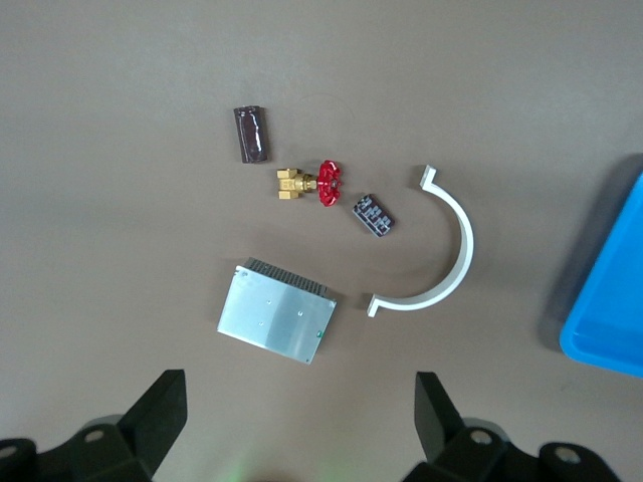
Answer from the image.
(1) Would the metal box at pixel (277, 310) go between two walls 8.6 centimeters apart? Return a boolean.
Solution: false
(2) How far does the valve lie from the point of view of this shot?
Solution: 45.2 centimeters
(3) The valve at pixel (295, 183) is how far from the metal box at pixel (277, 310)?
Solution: 16.1 centimeters
